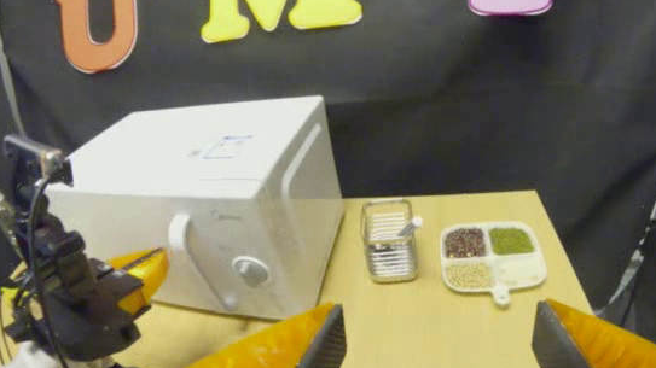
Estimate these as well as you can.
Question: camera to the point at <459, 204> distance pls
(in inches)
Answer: 27.5

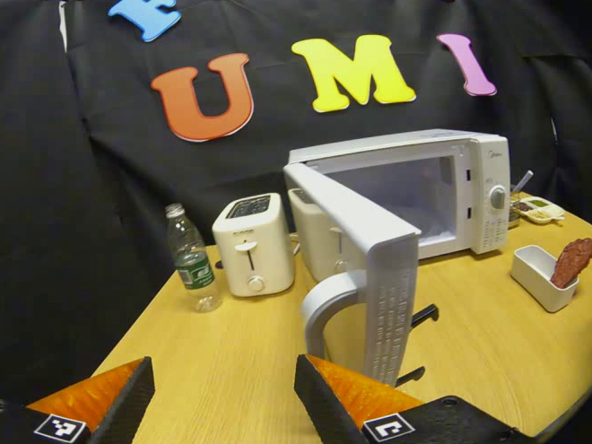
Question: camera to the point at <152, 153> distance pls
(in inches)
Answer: 28.8

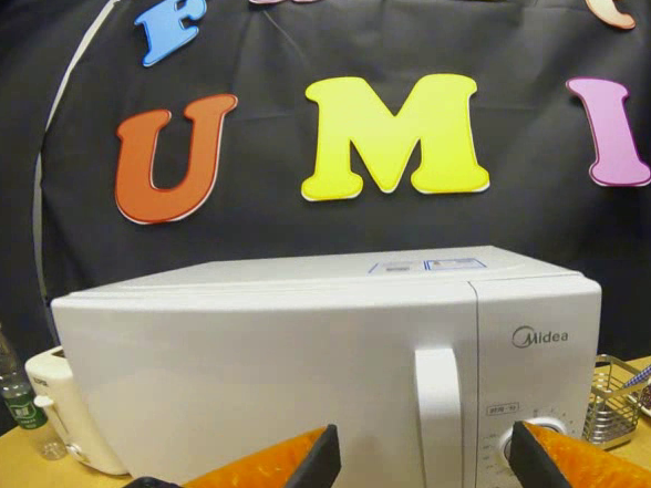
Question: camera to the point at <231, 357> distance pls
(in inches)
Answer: 7.1

